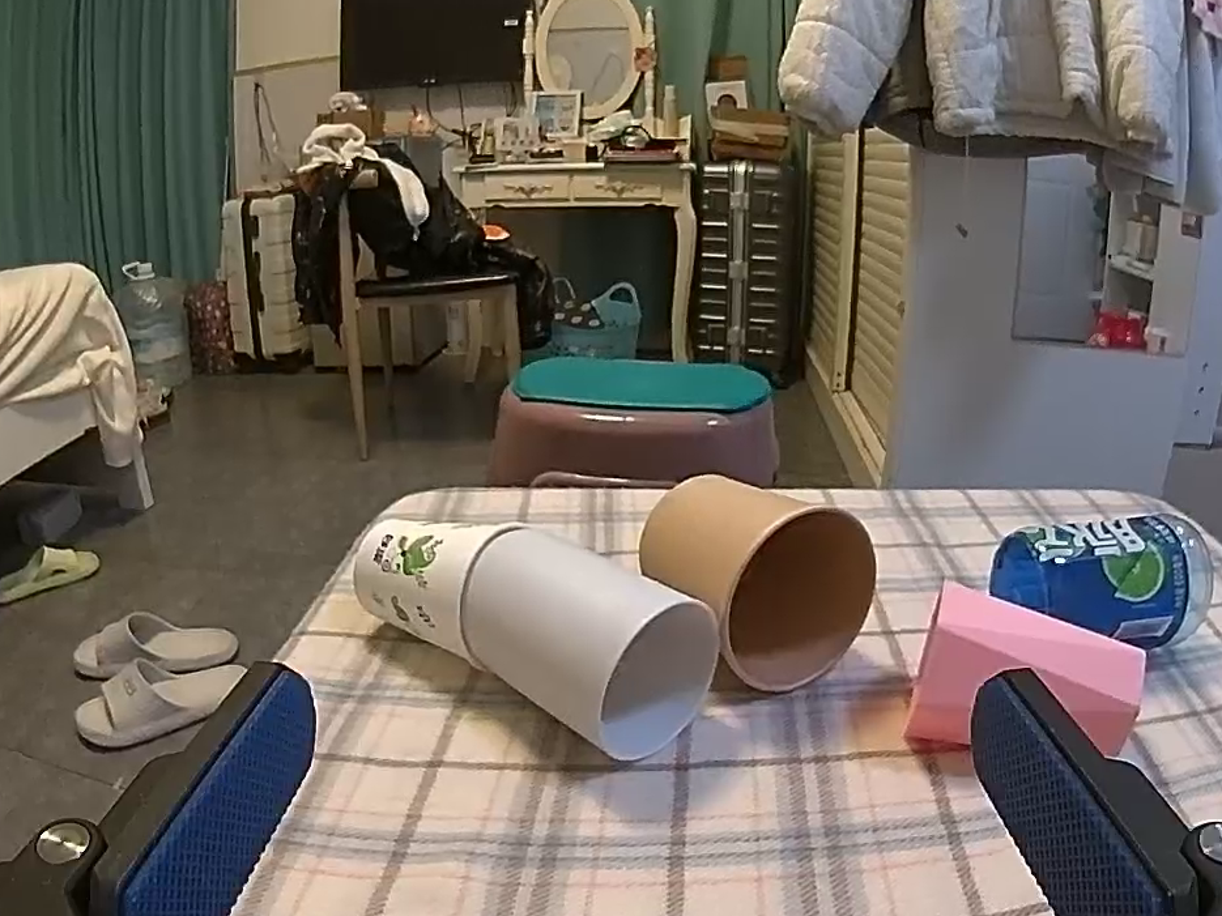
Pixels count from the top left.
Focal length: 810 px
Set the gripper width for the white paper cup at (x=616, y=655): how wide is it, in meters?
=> ~0.066 m
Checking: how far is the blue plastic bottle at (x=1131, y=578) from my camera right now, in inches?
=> ~13.2 in
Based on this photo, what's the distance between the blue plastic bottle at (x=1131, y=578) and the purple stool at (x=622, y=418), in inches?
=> ~24.1 in
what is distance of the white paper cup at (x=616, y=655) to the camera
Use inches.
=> ~11.3 in
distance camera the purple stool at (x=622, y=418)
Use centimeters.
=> ~88.2 cm
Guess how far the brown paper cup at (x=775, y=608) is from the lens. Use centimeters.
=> ~40.0 cm
